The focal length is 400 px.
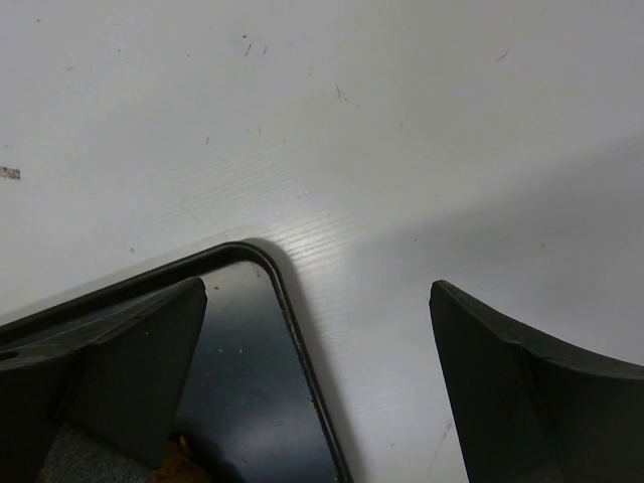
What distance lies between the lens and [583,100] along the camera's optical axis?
279 millimetres

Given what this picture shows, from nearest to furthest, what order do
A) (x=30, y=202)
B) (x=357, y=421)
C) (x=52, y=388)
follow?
(x=52, y=388)
(x=357, y=421)
(x=30, y=202)

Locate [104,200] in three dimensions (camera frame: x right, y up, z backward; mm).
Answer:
(-202, 34, -349)

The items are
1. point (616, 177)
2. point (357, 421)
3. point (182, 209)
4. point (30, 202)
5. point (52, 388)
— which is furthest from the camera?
point (30, 202)

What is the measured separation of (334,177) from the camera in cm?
31.2

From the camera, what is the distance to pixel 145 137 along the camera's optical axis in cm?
34.0

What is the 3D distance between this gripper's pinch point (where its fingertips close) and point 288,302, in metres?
0.157

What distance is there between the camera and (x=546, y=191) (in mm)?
285

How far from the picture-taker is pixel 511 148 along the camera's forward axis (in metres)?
0.288

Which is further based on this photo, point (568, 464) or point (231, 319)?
point (231, 319)

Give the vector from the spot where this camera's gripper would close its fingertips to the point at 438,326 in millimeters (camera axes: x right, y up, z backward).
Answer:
(44, -12, 9)

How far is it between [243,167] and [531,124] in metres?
0.224

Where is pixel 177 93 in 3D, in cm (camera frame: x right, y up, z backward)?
(-13.0, 12.4, -33.4)

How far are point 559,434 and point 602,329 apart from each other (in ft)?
0.878

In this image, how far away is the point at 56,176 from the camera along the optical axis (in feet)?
1.171

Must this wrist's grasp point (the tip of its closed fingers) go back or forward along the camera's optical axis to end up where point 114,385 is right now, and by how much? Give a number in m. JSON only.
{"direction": "back", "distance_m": 0.062}

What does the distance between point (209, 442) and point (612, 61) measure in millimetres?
429

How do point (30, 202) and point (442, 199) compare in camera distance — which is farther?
point (30, 202)

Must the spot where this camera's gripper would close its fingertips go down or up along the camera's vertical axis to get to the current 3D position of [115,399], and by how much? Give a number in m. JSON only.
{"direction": "down", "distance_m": 0.017}

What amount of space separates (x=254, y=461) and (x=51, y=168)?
31.7 cm

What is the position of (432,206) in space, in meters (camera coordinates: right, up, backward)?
(0.077, 0.024, -0.300)

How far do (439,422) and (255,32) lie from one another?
343 millimetres

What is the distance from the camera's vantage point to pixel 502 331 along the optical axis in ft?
0.307

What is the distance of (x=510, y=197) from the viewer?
0.289 meters

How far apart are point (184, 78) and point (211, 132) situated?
52mm

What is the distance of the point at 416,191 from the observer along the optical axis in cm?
30.1

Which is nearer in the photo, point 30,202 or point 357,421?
point 357,421
